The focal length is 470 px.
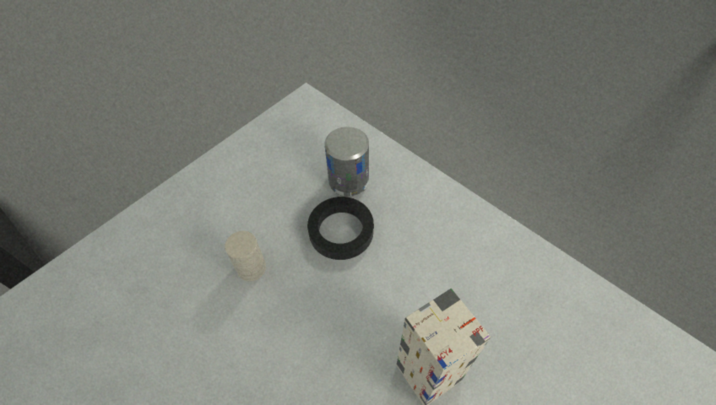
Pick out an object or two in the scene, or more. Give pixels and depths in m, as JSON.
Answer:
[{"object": "cylinder", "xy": [246, 256], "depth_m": 0.686}, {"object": "can", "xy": [347, 160], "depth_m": 0.753}, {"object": "box", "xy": [439, 346], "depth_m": 0.495}]

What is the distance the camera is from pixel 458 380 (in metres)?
0.625

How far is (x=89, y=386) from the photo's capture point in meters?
0.662

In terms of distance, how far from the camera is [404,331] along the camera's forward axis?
545mm

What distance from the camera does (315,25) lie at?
98.26 inches

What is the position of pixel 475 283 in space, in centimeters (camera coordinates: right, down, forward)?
(18.8, 13.0, 74.1)

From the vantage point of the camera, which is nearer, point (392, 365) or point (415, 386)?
point (415, 386)

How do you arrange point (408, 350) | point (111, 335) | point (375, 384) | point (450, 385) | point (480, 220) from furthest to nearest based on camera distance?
point (480, 220)
point (111, 335)
point (375, 384)
point (450, 385)
point (408, 350)

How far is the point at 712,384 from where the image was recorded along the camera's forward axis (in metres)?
0.650

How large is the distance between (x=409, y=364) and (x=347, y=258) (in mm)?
223

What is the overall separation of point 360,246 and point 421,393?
0.794 feet

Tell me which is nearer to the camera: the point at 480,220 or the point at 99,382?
the point at 99,382

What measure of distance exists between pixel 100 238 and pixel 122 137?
4.716 ft

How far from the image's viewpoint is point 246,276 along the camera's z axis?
0.734 meters

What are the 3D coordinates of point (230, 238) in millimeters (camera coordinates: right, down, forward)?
(-192, 54, 703)

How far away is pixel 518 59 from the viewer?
231.3cm

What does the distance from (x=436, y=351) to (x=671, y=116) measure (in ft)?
6.984

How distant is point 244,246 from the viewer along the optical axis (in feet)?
2.278
